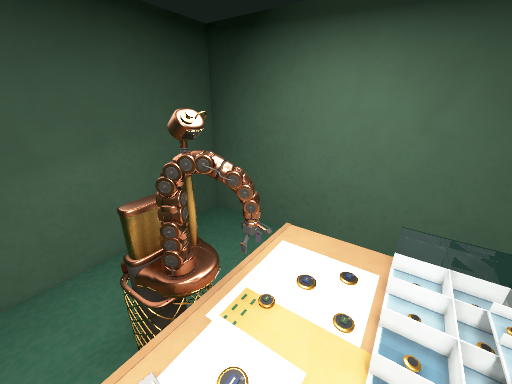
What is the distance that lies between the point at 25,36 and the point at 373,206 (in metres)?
3.182

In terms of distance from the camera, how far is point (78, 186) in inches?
82.81

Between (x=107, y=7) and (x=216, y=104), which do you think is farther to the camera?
(x=216, y=104)

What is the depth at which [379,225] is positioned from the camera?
2.401 meters

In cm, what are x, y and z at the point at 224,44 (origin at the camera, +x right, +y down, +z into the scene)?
(-37.9, -177.3, 279.0)

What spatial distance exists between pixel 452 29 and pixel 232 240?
2.707 m

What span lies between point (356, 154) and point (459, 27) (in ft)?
3.720

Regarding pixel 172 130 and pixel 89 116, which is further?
pixel 89 116

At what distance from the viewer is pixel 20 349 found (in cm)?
157.3

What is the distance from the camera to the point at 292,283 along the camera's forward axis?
3.851ft

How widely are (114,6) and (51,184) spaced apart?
1.636 m

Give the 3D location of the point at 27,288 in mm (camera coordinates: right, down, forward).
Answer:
(-1926, 813, 1957)

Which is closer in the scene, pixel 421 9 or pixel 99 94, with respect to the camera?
pixel 421 9

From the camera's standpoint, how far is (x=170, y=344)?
88.0cm

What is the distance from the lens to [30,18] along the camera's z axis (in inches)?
64.63

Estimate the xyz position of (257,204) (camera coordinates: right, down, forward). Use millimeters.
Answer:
(6, 52, 957)

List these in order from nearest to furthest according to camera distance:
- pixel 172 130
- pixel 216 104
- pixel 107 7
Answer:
pixel 172 130 → pixel 107 7 → pixel 216 104

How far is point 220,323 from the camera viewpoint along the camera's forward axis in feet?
3.117

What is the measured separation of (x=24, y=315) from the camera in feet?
5.968

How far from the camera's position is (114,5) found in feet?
6.674

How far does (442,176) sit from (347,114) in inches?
38.47

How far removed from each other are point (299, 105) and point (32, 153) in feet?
7.857

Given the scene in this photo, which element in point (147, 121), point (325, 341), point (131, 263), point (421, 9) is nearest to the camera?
point (325, 341)
